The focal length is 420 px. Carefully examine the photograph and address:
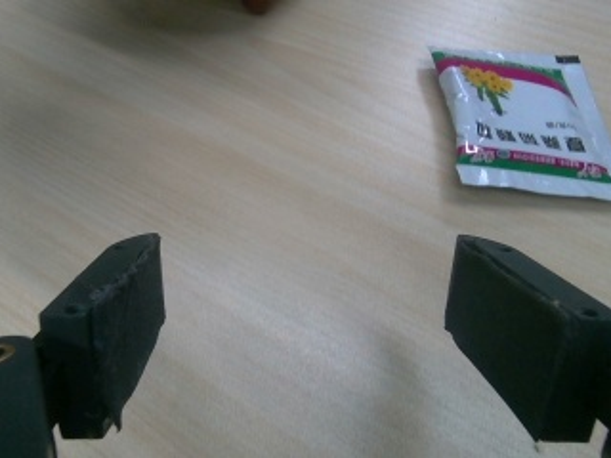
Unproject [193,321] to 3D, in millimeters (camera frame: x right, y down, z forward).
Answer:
(-34, 28, 124)

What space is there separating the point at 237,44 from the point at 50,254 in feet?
0.413

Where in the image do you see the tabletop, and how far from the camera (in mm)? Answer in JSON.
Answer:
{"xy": [245, 172], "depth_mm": 155}

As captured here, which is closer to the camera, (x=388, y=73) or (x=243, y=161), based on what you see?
(x=243, y=161)

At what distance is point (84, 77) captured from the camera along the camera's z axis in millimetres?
175

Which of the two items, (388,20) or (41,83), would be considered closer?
(41,83)

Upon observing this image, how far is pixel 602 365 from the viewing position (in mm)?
68

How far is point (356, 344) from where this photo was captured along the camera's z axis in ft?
0.410

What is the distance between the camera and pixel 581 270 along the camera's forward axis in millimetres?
145

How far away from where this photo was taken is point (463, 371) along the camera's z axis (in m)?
0.124

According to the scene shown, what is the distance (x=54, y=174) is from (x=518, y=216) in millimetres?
170

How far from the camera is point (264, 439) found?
0.109 metres

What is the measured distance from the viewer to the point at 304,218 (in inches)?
5.75

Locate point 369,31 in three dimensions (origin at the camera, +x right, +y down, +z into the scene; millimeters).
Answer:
(31, -96, 205)

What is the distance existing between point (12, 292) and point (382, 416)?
0.118 meters

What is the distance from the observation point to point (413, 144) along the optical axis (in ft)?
0.553

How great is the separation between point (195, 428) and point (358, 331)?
0.176 feet

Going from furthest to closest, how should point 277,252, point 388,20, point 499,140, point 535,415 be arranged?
point 388,20 → point 499,140 → point 277,252 → point 535,415
